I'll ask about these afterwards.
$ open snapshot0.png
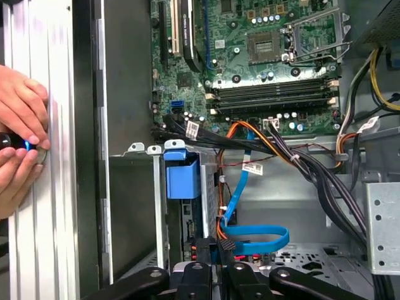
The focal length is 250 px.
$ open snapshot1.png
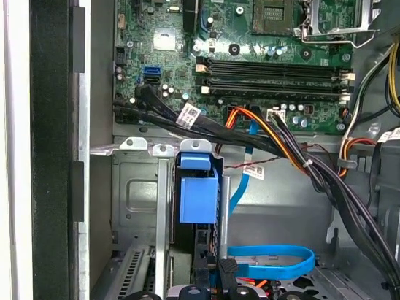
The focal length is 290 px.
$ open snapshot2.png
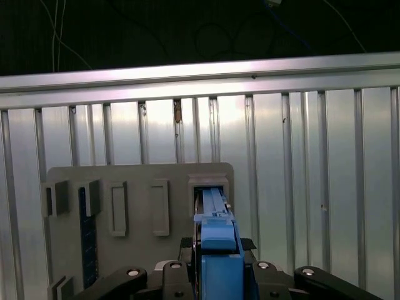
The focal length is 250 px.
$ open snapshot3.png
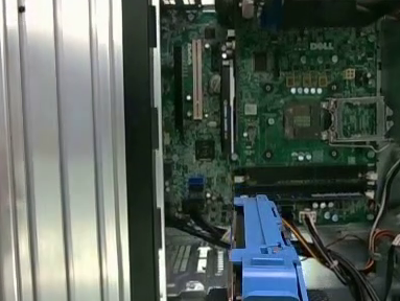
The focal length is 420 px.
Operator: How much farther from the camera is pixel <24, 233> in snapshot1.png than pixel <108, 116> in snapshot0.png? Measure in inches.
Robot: 3.3
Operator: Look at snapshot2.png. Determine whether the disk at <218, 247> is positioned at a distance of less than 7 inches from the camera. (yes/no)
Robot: yes
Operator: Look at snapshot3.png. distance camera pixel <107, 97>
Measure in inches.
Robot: 19.3
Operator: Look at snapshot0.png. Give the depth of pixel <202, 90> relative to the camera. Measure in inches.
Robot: 13.8
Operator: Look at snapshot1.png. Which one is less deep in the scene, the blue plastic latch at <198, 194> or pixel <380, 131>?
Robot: blue plastic latch at <198, 194>
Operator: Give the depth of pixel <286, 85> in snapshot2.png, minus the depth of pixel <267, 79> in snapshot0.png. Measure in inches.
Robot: -2.3
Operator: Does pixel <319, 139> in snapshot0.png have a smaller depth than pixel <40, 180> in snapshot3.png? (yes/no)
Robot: yes
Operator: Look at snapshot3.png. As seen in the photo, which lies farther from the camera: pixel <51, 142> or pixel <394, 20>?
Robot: pixel <51, 142>
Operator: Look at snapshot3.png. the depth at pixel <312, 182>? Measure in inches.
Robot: 18.1
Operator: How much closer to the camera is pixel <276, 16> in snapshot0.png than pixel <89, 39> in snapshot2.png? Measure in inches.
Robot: 28.1
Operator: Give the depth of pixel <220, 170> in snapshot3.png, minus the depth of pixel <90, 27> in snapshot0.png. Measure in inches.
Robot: 10.2
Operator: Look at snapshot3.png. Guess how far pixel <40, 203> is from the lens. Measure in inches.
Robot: 19.7
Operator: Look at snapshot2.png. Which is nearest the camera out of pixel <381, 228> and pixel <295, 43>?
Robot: pixel <381, 228>
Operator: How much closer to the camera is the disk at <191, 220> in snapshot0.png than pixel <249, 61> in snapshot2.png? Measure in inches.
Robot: 2.3
